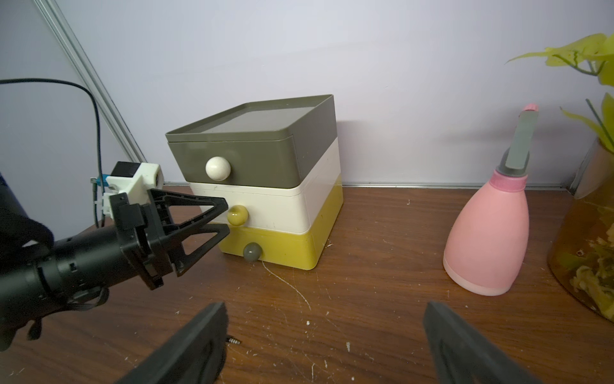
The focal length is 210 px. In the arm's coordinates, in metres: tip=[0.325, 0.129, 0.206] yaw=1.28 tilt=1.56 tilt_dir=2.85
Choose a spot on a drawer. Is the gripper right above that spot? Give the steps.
Drawer: pixel (258, 149)
Where the gripper would land: below the image
Gap right in the image ≈ -0.068 m
Gap up in the image ≈ 0.190 m
Image right, in the arm's axes = (cos(yaw), sin(yaw)) = (cos(1.28), sin(1.28)) = (0.287, 0.958)
Image up, in the arm's axes = (-sin(yaw), cos(yaw)) = (-0.958, 0.287)
Move = gap right × image right + gap up × image up = -0.068 × (0.287, 0.958) + 0.190 × (-0.958, 0.287) = (-0.202, -0.011) m
New position = tip + move = (0.325, 0.129) + (-0.202, -0.011) = (0.123, 0.118) m
Length of the move = √((-0.202)² + (-0.011)²) = 0.202 m
Lined up (within 0.02 m)? 0.202 ≥ 0.02, so no
